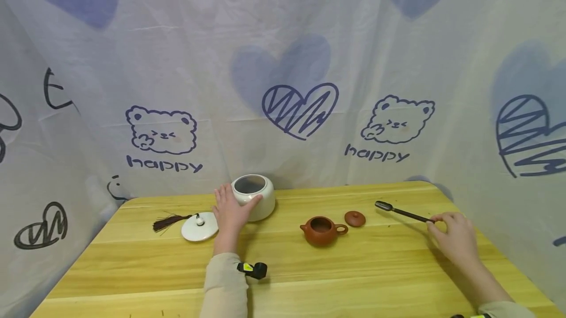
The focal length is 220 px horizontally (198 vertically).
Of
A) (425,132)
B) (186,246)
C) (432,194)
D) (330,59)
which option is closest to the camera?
(330,59)

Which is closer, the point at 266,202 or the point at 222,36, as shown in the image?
the point at 222,36

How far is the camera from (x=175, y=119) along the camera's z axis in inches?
22.05

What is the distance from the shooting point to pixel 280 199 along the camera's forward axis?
0.696m

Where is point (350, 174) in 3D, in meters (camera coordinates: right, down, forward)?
(0.213, 0.056, 0.720)

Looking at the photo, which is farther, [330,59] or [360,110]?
[360,110]

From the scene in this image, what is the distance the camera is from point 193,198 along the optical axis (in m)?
0.711

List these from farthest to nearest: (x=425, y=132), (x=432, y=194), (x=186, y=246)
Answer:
(x=432, y=194), (x=425, y=132), (x=186, y=246)

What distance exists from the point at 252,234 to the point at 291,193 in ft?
0.663

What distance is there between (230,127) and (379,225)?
49.1 centimetres

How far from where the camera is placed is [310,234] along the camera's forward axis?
1.748ft

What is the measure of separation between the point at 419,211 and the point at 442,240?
0.183m

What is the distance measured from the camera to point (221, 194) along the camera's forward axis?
1.919 ft

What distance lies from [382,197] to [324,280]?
13.66 inches

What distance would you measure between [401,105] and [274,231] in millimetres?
489

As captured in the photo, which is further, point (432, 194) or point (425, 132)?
point (432, 194)

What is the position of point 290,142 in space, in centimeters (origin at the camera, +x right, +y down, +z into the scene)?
(1.7, -5.0, 61.6)

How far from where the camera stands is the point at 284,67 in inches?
19.05

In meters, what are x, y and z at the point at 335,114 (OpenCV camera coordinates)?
(0.132, -0.128, 0.573)

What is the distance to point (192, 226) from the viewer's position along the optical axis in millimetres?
585

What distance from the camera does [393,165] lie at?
697mm

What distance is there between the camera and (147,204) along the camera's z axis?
27.58 inches

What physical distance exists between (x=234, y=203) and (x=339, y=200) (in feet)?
1.072
